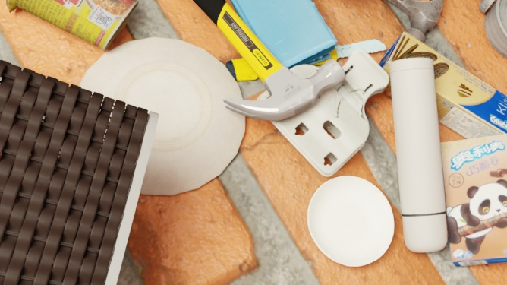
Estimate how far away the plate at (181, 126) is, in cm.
77.3
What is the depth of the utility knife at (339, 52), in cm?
87.3
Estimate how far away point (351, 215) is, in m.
0.785
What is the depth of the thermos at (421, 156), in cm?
81.9
